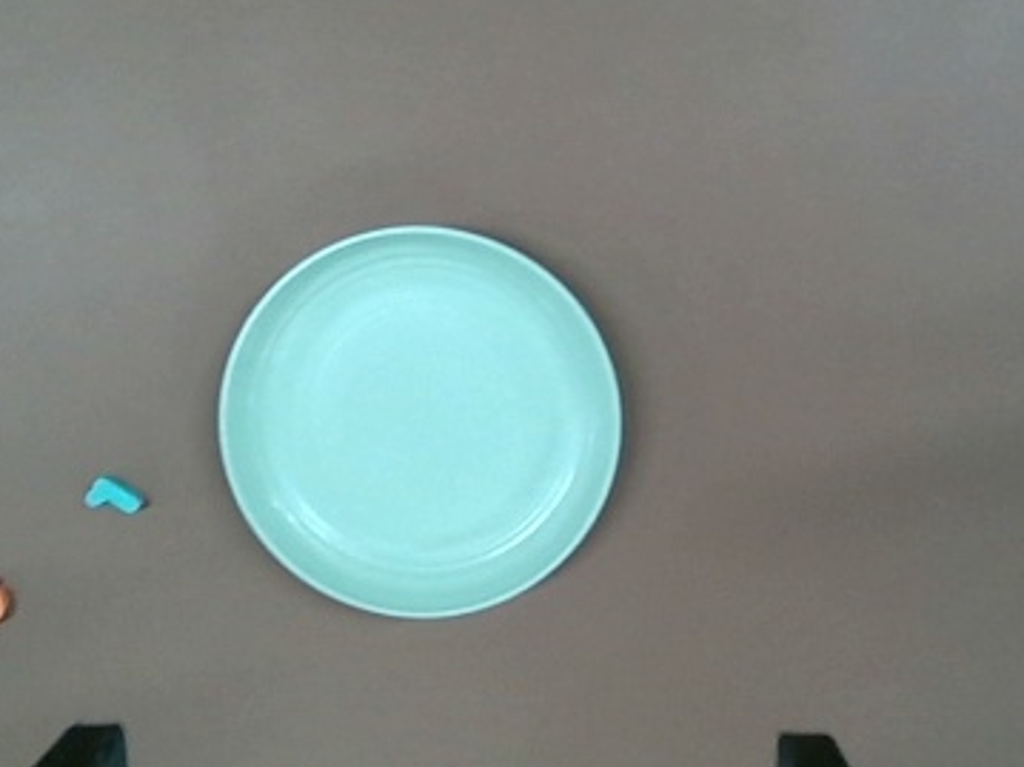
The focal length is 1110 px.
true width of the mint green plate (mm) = 200
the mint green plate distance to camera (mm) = 571
